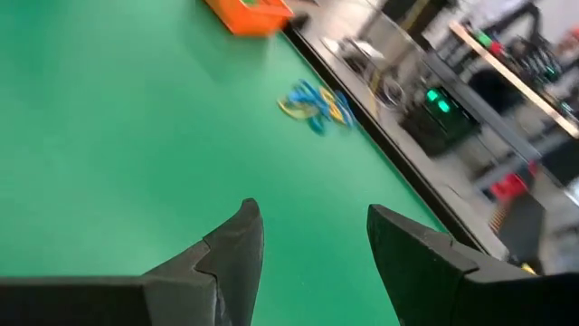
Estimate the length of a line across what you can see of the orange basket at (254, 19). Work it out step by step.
Physical span ≈ 11.3 cm
Edge pixels: (220, 18), (289, 18)
Span in pixels = 289 - 220 = 69 px
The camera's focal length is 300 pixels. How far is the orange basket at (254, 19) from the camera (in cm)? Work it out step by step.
Distance from the camera = focal length * physical span / span in pixels = 300 * 11.3 / 69 = 49.1 cm
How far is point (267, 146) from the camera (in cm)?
35.1
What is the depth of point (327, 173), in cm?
37.6
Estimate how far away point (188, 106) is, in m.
0.326
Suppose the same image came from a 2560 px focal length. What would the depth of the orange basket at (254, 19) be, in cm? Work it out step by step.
Distance from the camera = focal length * physical span / span in pixels = 2560 * 11.3 / 69 = 419.2 cm
